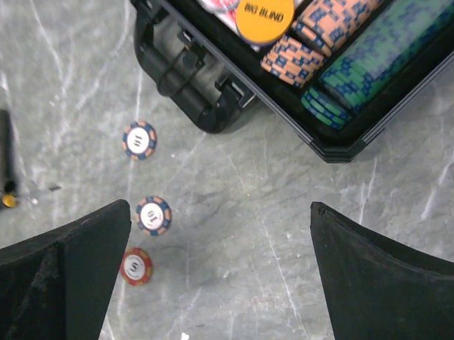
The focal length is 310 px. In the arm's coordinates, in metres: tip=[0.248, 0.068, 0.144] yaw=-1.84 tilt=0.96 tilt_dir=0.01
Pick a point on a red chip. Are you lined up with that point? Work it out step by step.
Red chip: at (136, 266)
Where the gripper would land, going straight down: (281, 195)
Offset right in the picture ≈ -0.152 m
Offset up in the picture ≈ -0.077 m
Picture right, in the arm's axes = (cos(yaw), sin(yaw)) = (cos(-1.84), sin(-1.84)) = (-0.266, -0.964)
Picture up, in the arm's axes = (-sin(yaw), cos(yaw)) = (0.964, -0.266)
Move = offset right × picture right + offset up × picture up = -0.152 × (-0.266, -0.964) + (-0.077) × (0.964, -0.266) = (-0.034, 0.167) m
Goal = tip + move = (0.248, 0.068) + (-0.034, 0.167) = (0.214, 0.235) m
Distance to move = √((-0.034)² + 0.167²) = 0.170 m
Lined up (within 0.02 m)? 0.170 ≥ 0.02, so no
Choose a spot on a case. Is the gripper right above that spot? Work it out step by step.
Case: at (225, 106)
Where the gripper would land, going straight down: (281, 195)
Offset right in the picture ≈ -0.038 m
Offset up in the picture ≈ 0.075 m
Picture right, in the arm's axes = (cos(yaw), sin(yaw)) = (cos(-1.84), sin(-1.84)) = (-0.266, -0.964)
Picture up, in the arm's axes = (-sin(yaw), cos(yaw)) = (0.964, -0.266)
Move = offset right × picture right + offset up × picture up = -0.038 × (-0.266, -0.964) + 0.075 × (0.964, -0.266) = (0.082, 0.017) m
Goal = tip + move = (0.248, 0.068) + (0.082, 0.017) = (0.330, 0.085) m
Distance to move = √(0.082² + 0.017²) = 0.084 m
Lined up (within 0.02 m)? 0.084 ≥ 0.02, so no
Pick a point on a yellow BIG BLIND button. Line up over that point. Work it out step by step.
Yellow BIG BLIND button: at (265, 17)
Where the gripper would land, going straight down: (281, 195)
Offset right in the picture ≈ -0.002 m
Offset up in the picture ≈ 0.143 m
Picture right, in the arm's axes = (cos(yaw), sin(yaw)) = (cos(-1.84), sin(-1.84)) = (-0.266, -0.964)
Picture up, in the arm's axes = (-sin(yaw), cos(yaw)) = (0.964, -0.266)
Move = offset right × picture right + offset up × picture up = -0.002 × (-0.266, -0.964) + 0.143 × (0.964, -0.266) = (0.138, -0.036) m
Goal = tip + move = (0.248, 0.068) + (0.138, -0.036) = (0.386, 0.032) m
Distance to move = √(0.138² + (-0.036)²) = 0.143 m
Lined up to begin with (within 0.02 m)? 0.143 ≥ 0.02, so no
